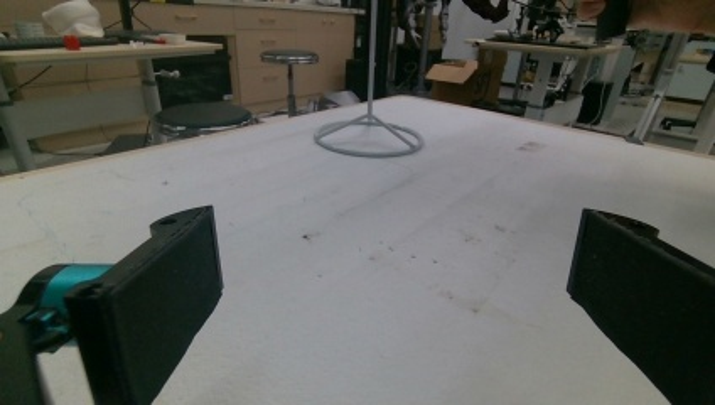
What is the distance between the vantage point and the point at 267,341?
0.175 m

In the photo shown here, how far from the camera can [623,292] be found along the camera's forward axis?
0.066 meters

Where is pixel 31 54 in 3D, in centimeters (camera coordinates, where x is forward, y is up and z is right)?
(104.8, 42.5, -94.1)

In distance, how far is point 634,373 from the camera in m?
0.168

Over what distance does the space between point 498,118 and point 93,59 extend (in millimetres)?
1276

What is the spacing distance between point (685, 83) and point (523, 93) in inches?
52.99

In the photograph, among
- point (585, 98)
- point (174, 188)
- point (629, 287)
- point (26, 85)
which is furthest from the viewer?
point (585, 98)

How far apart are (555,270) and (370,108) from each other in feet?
0.931

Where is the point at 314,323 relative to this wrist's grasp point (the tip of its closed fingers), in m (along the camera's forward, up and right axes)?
(0.074, -0.054, -0.032)

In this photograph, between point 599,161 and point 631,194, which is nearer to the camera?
point 631,194

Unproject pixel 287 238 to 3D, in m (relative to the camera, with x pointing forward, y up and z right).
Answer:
(0.254, -0.025, -0.049)

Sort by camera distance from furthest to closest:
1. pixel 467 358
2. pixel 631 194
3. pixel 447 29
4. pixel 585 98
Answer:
pixel 447 29
pixel 585 98
pixel 631 194
pixel 467 358

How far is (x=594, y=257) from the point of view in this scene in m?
0.074

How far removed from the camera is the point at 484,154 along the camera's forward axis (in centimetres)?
43.6

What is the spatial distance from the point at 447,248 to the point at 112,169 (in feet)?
1.031

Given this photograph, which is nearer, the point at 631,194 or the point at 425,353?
the point at 425,353

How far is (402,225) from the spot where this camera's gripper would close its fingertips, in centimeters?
16.7

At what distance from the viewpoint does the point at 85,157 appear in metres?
2.013

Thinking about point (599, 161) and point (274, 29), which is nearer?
point (599, 161)

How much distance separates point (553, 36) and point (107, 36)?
209.1 centimetres

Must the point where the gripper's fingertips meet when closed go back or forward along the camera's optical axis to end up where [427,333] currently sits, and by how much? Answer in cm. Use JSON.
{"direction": "forward", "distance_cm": 7.1}

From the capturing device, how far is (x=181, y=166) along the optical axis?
0.360m

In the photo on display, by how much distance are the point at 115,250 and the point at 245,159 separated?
172 millimetres

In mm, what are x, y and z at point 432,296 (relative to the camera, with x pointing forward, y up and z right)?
(210, -54, 43)

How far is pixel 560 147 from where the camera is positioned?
1.574ft

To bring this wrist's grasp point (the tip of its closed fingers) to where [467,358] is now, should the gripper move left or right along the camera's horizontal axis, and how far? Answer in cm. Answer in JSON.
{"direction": "right", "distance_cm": 4.2}

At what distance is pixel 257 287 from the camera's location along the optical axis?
209 millimetres
